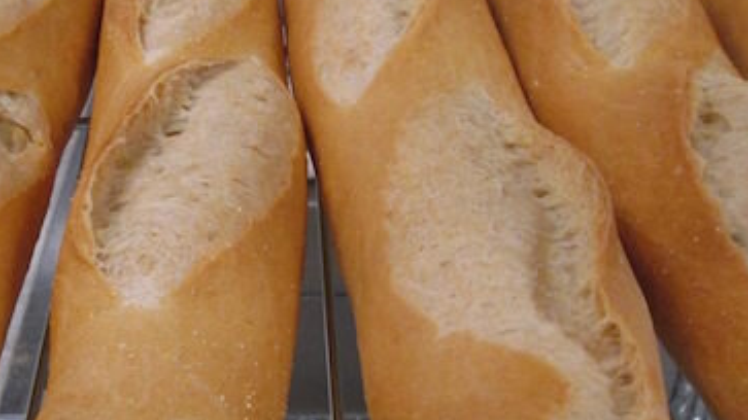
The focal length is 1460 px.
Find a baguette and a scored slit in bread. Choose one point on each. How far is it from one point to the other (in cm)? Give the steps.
Baguette: at (176, 250), depth ≈ 48.7 cm
Scored slit in bread: at (190, 173), depth ≈ 51.0 cm
Difference in the image plane ≈ 2.7 cm
Depth difference = 51.0 - 48.7 = 2.3 cm
Distance = √(difference in the image plane² + depth difference²) = √(2.7² + 2.3²) = 3.5 cm
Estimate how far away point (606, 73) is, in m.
0.538
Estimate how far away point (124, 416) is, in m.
0.451
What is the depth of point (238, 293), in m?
0.486
